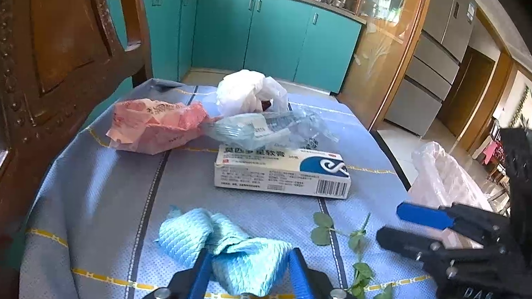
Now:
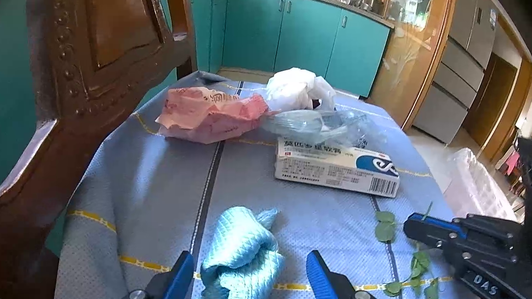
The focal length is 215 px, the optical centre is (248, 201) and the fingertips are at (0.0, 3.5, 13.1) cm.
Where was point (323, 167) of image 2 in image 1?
[263, 173]
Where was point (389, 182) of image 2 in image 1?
[338, 183]
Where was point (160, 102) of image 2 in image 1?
[110, 115]
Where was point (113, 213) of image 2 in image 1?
[65, 229]
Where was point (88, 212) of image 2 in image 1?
[42, 230]
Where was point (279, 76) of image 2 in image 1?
[227, 79]
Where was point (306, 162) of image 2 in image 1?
[244, 168]
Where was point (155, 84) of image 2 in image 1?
[102, 99]
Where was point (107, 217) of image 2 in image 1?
[59, 234]
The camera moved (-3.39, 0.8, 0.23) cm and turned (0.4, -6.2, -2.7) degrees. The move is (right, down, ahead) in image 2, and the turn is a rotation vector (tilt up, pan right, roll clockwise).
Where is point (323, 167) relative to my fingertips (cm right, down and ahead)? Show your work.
In image 1: (263, 173)
Lens distortion: too large to triangulate
Estimated depth ≈ 18.8 cm
Right of the camera ≈ 6.9 cm
Down from the camera ≈ -3.1 cm
Offset = (right, down, depth) − fingertips = (6.9, -3.1, 18.8) − (0.0, 3.5, 13.1) = (6.9, -6.6, 5.7) cm
Is that point where the fingertips would close? no
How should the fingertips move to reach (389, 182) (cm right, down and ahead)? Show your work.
In image 1: (338, 183)
Lens distortion: too large to triangulate
Estimated depth ≈ 18.5 cm
Right of the camera ≈ 14.4 cm
Down from the camera ≈ -1.9 cm
Offset = (right, down, depth) − fingertips = (14.4, -1.9, 18.5) − (0.0, 3.5, 13.1) = (14.4, -5.4, 5.4) cm
Is that point where the fingertips would close? no
